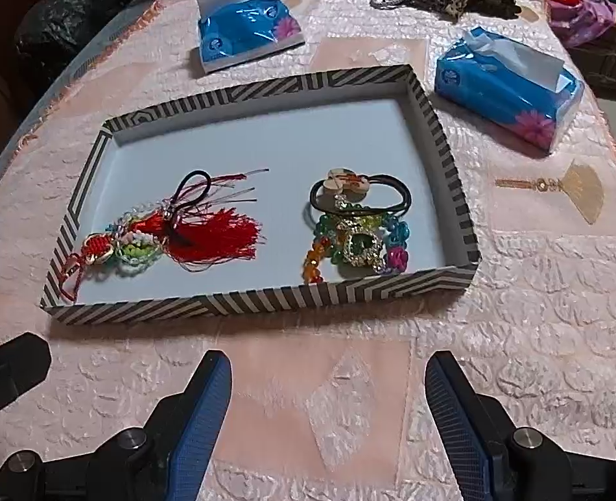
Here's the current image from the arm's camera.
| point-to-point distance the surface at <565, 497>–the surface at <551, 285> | 24.0 centimeters |
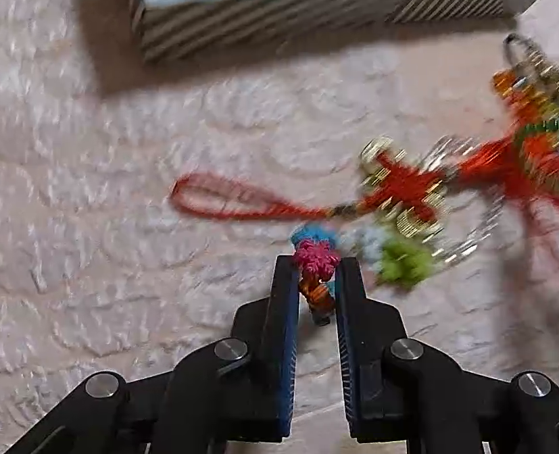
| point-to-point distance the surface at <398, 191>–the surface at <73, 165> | 14.3 centimeters |
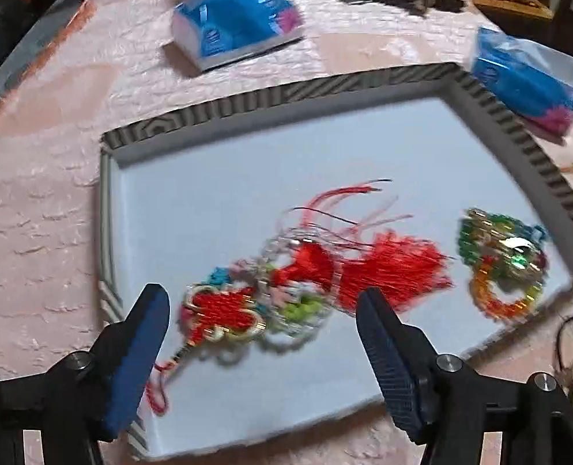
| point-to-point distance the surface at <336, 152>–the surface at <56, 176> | 24.2 centimeters |
